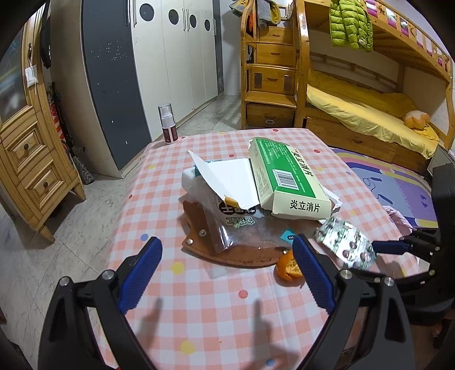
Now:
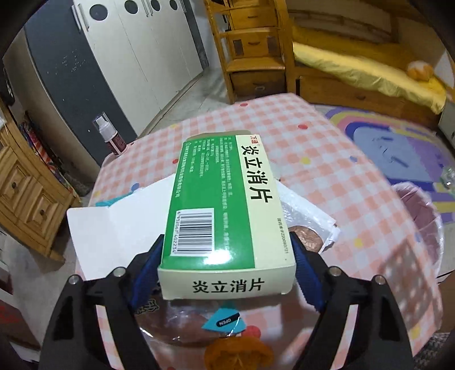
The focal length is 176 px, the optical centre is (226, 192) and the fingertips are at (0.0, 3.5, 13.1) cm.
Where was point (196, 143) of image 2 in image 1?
[265, 141]
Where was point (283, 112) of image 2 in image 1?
[304, 140]
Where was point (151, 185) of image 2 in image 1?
[231, 160]
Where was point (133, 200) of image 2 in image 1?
[223, 165]
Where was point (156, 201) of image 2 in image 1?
[238, 169]
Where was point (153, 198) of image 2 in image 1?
[236, 167]
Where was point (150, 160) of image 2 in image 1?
[206, 151]
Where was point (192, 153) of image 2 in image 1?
[266, 146]
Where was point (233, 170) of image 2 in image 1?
[292, 160]
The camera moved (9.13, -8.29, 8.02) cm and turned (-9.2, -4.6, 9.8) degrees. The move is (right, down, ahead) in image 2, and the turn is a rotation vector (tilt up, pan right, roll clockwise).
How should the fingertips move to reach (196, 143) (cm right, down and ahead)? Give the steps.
In image 1: (265, 141)
Lens distortion: small
Without the rotation = (265, 141) rotated by (9.2, 4.6, -9.8) degrees = (271, 99)
Shift in x = 271 - 196 = 75 px
Pixels from centre = 271 - 226 = 45 px
Depth = (focal length * move right - pixels from centre * move ahead) / shift = (176 * 9.13 - 45 * 8.02) / 75 = (1606.88 - 360.9) / 75 = 1245.98 / 75 = 16.6 cm
Right of the camera: about -3.1 cm
Down from the camera: about -4.8 cm
From the fingertips = (right, down, depth) - fingertips = (-3.1, -4.8, 16.6) - (0.0, 3.5, 13.1) = (-3.1, -8.3, 3.5) cm
Between the fingers? no
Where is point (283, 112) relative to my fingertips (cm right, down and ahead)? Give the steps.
In image 1: (304, 140)
Lens distortion: too large to triangulate
Depth: about 26.3 cm
Right of the camera: about 9.6 cm
Down from the camera: about -13.4 cm
From the fingertips = (right, down, depth) - fingertips = (9.6, -13.4, 26.3) - (0.0, 3.5, 13.1) = (9.6, -16.9, 13.2) cm
Between the fingers? no
